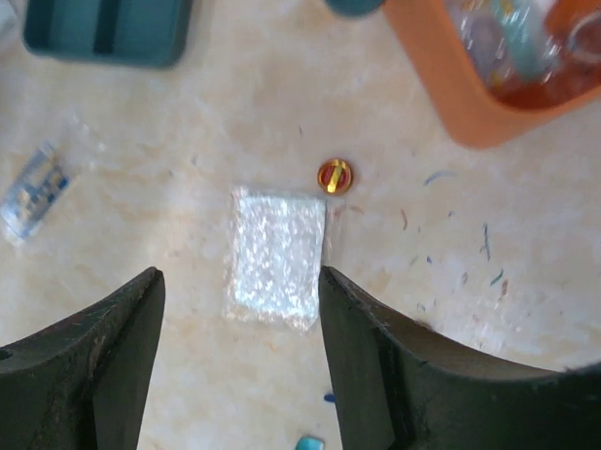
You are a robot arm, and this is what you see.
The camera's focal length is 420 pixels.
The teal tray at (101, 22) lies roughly 31.3 centimetres from the fingertips.
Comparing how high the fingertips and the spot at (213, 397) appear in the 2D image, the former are higher.
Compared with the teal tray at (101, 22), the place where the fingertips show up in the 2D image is lower.
